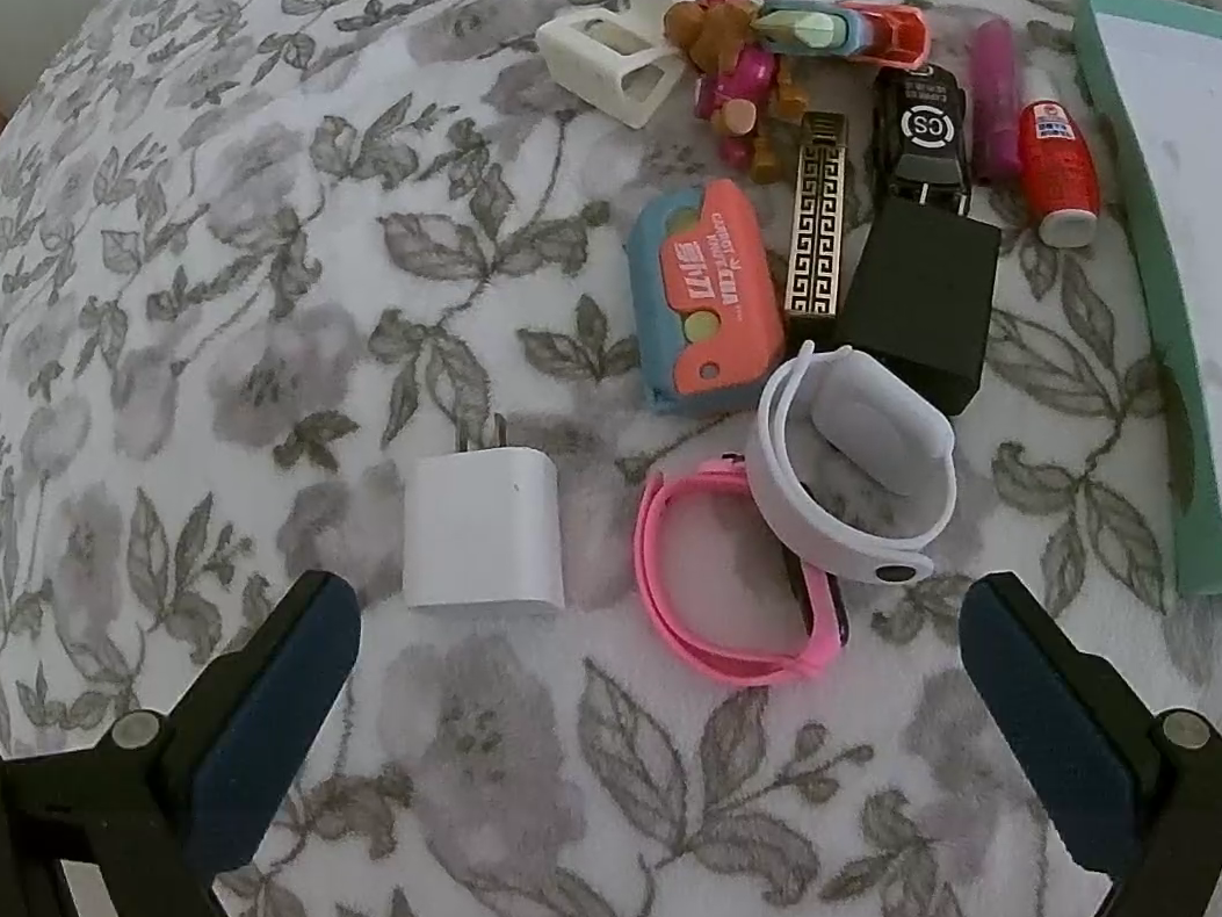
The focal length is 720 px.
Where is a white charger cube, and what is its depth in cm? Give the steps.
Position in the image: (481, 532)
Opposite edges: (483, 449), (483, 604)
Span in pixels = 604 - 449 = 155 px
True span ≈ 4.1 cm
Distance from the camera = focal length · true span / span in pixels = 720 · 4.1 / 155 = 19.0 cm
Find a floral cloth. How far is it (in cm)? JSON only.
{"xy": [299, 217], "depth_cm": 28.0}
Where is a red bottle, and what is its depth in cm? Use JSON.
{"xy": [1054, 154], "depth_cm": 20.7}
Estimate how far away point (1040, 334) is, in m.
0.202
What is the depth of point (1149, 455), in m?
0.179
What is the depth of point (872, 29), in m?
0.211
